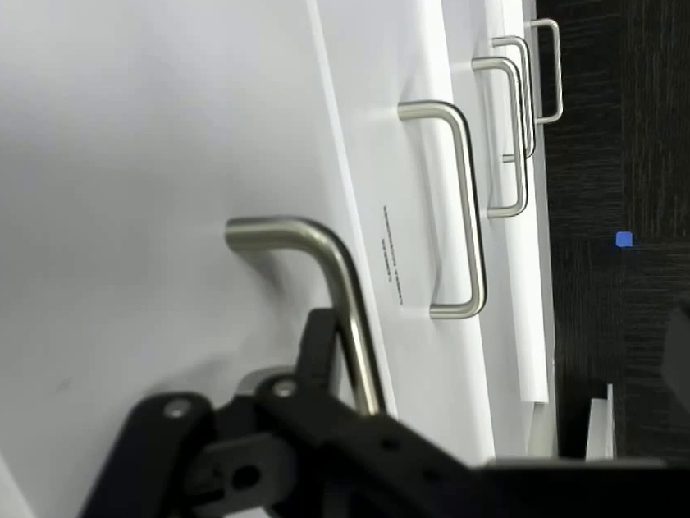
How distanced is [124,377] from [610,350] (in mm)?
968

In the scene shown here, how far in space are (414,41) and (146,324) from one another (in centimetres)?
22.2

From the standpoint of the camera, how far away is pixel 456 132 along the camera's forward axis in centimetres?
26.1

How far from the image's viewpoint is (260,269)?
15.8 cm

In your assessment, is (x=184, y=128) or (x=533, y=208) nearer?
(x=184, y=128)

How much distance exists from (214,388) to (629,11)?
0.809 metres

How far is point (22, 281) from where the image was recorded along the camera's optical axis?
9.8 cm

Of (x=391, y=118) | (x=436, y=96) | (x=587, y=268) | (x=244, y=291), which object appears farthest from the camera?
(x=587, y=268)

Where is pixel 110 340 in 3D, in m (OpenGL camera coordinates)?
(-0.042, -0.015, -0.112)

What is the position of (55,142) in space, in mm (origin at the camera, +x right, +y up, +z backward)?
(-47, 19, -104)

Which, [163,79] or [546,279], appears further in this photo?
[546,279]

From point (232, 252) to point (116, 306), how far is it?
3.8 cm

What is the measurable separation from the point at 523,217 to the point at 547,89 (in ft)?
0.593

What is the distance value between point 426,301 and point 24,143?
22.6 cm

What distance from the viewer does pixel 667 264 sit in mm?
860

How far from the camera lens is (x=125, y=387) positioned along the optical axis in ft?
0.376

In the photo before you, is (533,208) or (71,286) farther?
(533,208)

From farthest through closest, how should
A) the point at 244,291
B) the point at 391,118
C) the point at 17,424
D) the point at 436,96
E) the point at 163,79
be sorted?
the point at 436,96, the point at 391,118, the point at 244,291, the point at 163,79, the point at 17,424

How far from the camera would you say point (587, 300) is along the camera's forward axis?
92.8 centimetres

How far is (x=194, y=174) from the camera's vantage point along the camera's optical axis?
5.35 inches

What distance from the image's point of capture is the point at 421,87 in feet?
0.986

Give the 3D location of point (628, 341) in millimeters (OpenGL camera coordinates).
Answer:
(454, -132, -931)

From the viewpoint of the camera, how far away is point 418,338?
287 mm
